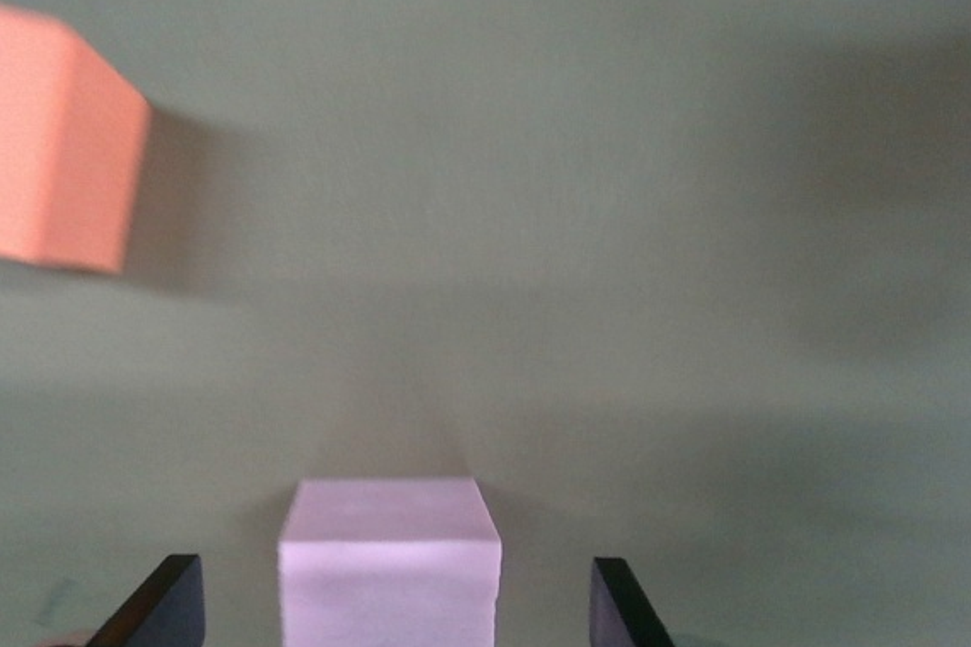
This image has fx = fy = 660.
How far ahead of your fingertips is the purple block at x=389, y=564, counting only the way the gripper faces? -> About 0.016 m
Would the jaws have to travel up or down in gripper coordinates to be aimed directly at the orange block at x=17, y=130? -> Up
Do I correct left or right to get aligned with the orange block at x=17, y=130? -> Left
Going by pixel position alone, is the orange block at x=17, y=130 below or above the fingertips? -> Above
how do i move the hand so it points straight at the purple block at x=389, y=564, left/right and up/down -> Left by 0.003 m / up by 0.001 m
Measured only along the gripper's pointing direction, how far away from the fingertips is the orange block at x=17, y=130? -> About 0.009 m
